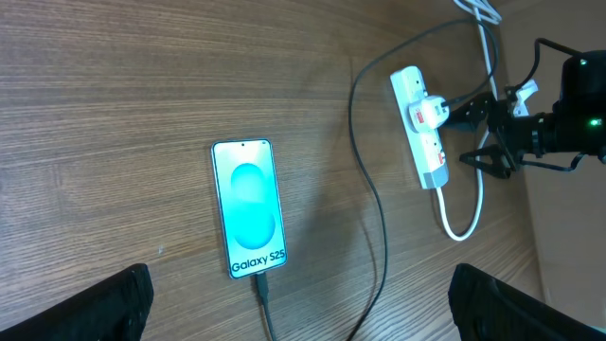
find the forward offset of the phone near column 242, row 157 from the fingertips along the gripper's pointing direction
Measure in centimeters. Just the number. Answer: 23.6
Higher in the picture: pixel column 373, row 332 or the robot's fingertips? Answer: the robot's fingertips
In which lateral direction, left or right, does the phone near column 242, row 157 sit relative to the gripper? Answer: left
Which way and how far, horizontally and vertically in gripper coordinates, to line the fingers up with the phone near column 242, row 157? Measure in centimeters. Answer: 6.6 to the left / 6.2 down
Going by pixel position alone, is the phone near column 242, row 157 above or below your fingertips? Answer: above
